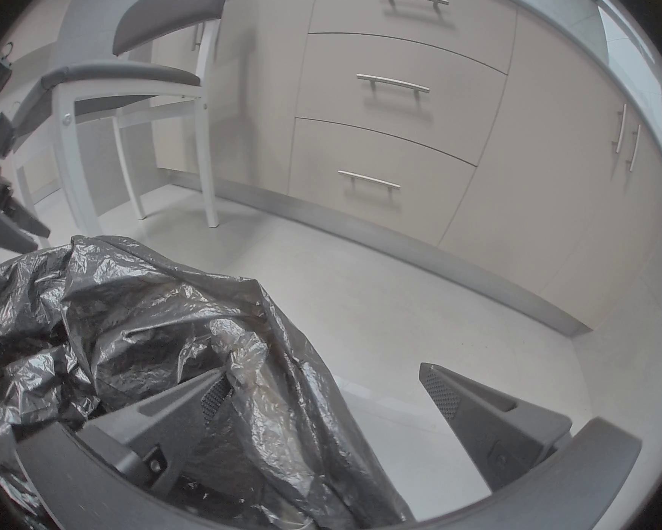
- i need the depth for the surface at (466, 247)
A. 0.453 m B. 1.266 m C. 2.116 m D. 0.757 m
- A. 0.453 m
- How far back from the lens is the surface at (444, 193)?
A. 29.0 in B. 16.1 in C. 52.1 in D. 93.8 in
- B. 16.1 in
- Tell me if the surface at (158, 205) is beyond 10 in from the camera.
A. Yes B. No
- A. Yes
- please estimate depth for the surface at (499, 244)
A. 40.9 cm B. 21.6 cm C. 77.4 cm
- A. 40.9 cm
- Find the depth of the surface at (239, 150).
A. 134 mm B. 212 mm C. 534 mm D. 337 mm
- C. 534 mm
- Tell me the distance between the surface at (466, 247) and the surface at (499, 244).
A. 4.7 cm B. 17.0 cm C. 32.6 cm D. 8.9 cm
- D. 8.9 cm
